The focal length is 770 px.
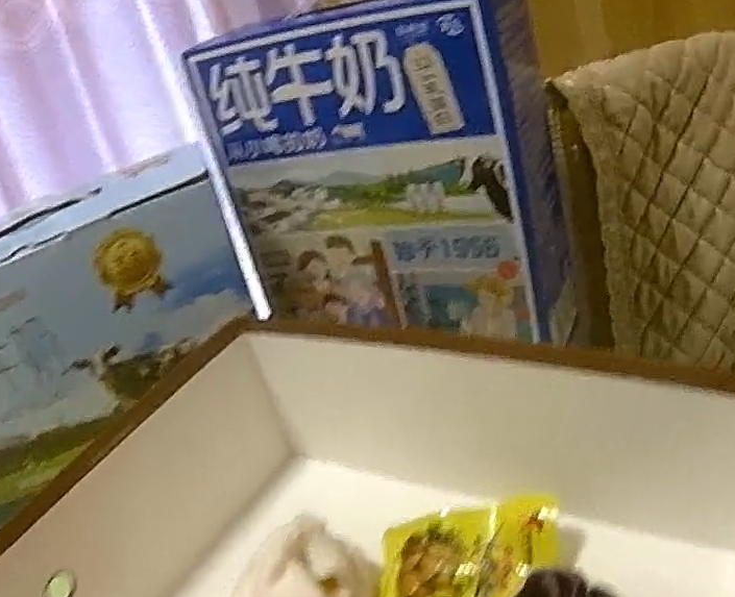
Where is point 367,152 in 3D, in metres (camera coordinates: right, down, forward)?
(0.000, -0.099, 0.521)

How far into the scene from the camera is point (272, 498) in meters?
0.52

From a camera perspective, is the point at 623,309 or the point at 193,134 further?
the point at 193,134

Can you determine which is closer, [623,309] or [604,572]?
[604,572]

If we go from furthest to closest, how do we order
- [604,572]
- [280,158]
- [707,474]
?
[280,158]
[604,572]
[707,474]

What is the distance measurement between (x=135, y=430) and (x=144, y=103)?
43.38 inches

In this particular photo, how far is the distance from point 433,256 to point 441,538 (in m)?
0.20

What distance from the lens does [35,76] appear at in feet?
4.42

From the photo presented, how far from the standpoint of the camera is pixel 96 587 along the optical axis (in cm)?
41.1

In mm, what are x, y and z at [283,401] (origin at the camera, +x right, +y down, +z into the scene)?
(-57, 69, 524)

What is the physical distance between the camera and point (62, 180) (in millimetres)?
1434

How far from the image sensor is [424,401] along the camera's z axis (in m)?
0.45

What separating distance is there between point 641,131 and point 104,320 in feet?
1.42

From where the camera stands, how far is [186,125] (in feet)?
4.62

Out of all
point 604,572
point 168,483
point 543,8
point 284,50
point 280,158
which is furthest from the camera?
point 543,8

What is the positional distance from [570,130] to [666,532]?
322 millimetres

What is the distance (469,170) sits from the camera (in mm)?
499

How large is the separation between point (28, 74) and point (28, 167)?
18.3 cm

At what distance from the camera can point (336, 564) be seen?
39.1cm

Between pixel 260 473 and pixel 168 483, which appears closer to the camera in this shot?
pixel 168 483

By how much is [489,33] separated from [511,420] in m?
0.23

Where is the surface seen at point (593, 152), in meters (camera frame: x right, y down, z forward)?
(0.173, -0.118, 0.585)

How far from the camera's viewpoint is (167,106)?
140.0cm
